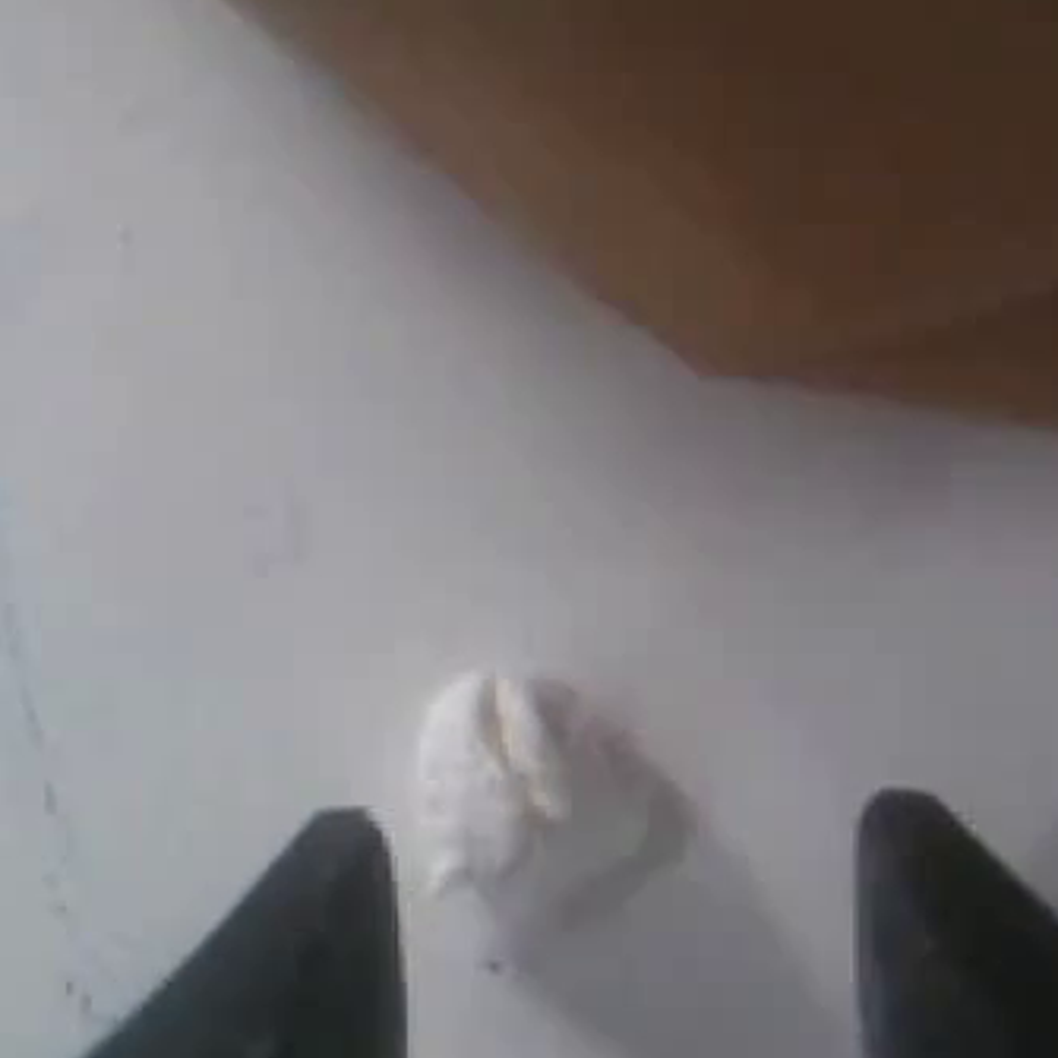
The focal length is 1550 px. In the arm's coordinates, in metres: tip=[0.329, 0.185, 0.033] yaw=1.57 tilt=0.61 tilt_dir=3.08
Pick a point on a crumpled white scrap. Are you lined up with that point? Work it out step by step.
Crumpled white scrap: at (500, 772)
Spot straight below the gripper: (656, 951)
Offset right in the picture ≈ -0.015 m
Offset up in the picture ≈ 0.016 m
Picture right, in the arm's axes = (cos(yaw), sin(yaw)) = (cos(1.57), sin(1.57)) = (0.001, 1.000)
Picture up, in the arm's axes = (-sin(yaw), cos(yaw)) = (-1.000, 0.001)
Move = offset right × picture right + offset up × picture up = -0.015 × (0.001, 1.000) + 0.016 × (-1.000, 0.001) = (-0.016, -0.015) m
New position = tip + move = (0.329, 0.185) + (-0.016, -0.015) = (0.313, 0.170) m
Length of the move = √((-0.016)² + (-0.015)²) = 0.022 m
Lined up (within 0.02 m)? 0.022 ≥ 0.02, so no
